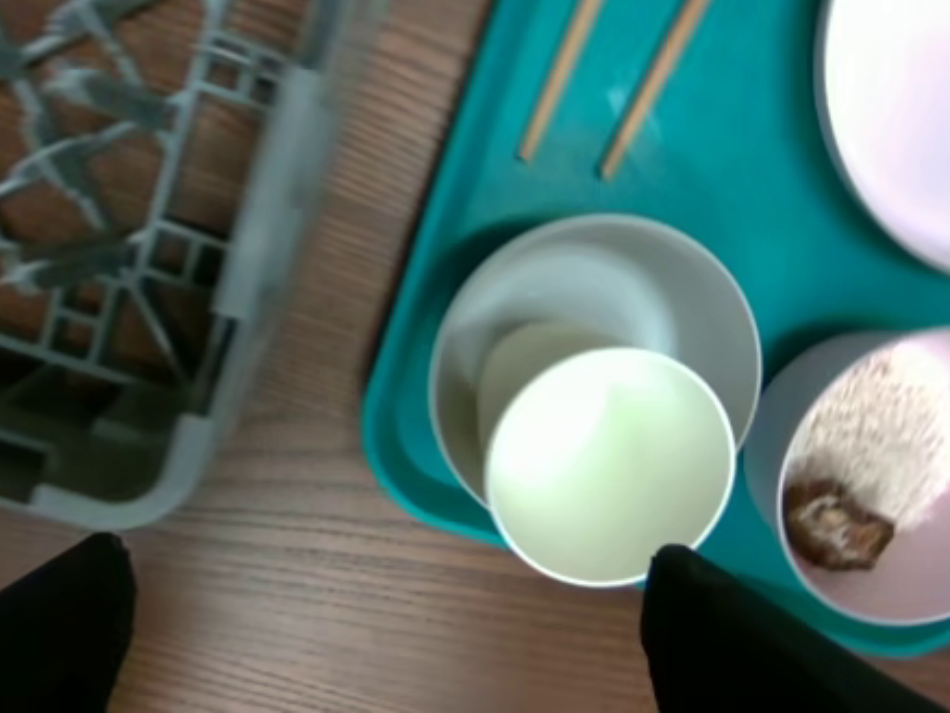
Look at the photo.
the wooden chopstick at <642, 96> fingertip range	23.8 centimetres.
